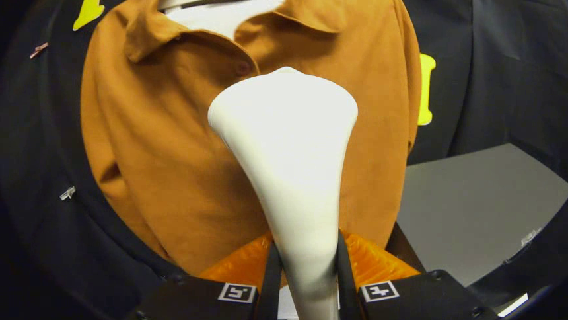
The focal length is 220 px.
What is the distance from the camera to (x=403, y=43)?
180 millimetres

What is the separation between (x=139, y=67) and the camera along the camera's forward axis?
0.164m

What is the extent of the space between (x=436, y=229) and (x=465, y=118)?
0.822 m

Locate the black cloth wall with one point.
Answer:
(516, 67)

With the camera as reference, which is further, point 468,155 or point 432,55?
point 432,55

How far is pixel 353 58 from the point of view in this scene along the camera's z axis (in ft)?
0.593

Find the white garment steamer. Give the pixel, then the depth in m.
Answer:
(288, 153), 0.111 m

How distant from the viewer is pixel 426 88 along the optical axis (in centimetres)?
65.0

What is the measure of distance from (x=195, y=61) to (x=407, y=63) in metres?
0.223

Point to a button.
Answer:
(243, 68)

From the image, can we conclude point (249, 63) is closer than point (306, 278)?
No

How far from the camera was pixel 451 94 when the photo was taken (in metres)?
0.674

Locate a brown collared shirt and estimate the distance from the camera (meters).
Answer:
(158,120), 0.195 meters

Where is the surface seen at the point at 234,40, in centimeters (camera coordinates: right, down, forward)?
(-4.7, -11.8, 16.0)

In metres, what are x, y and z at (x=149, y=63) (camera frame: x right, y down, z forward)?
(-0.138, -0.103, 0.163)

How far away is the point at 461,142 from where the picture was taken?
0.777 metres

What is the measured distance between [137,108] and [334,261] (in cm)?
23.3

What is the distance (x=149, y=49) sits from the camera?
0.460 ft

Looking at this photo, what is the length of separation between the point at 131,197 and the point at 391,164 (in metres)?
0.333

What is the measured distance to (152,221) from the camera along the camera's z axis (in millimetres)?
244

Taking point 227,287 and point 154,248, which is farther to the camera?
point 154,248
